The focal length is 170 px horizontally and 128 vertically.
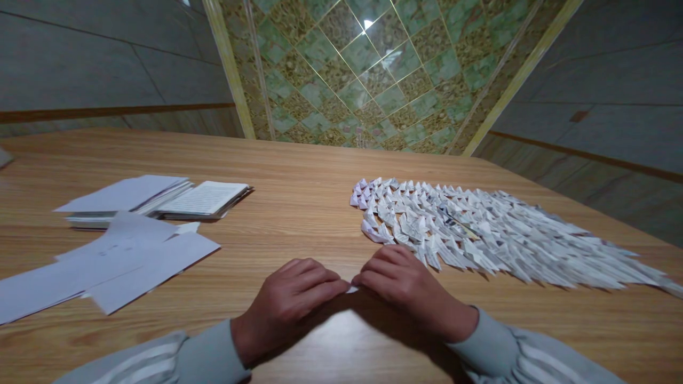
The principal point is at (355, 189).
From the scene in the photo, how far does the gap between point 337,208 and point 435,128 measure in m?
2.351

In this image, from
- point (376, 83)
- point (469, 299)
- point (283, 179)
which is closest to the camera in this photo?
point (469, 299)

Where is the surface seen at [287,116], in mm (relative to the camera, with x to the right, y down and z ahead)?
(-839, -1203, 2085)

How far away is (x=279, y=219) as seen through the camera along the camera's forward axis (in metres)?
0.396

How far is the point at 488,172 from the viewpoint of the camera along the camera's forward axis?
839 mm

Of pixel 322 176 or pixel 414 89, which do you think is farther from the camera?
pixel 414 89

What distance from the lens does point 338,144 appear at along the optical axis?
234.6 cm

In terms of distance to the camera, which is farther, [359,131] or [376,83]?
[359,131]

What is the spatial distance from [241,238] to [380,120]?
2.254m

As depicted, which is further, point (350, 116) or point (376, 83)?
point (350, 116)

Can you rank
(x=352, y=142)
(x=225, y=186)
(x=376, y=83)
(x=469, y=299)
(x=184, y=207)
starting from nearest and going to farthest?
(x=469, y=299) < (x=184, y=207) < (x=225, y=186) < (x=376, y=83) < (x=352, y=142)

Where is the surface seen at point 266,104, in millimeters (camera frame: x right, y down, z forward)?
(-1003, -1288, 1911)

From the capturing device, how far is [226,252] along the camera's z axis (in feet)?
1.005

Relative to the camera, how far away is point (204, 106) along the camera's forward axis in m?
1.529

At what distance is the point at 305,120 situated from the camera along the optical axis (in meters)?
2.116

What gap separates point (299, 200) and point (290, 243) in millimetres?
176

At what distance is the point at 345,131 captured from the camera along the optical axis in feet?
7.097

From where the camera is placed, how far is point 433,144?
2.342 metres

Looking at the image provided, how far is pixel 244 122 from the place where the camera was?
2.104 m

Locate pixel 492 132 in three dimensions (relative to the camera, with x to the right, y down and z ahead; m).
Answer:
(1.790, -0.983, 2.185)

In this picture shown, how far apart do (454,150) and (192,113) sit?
2998mm

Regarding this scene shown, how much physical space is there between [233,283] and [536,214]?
0.770 meters

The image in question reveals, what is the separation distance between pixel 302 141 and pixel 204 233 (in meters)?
2.185
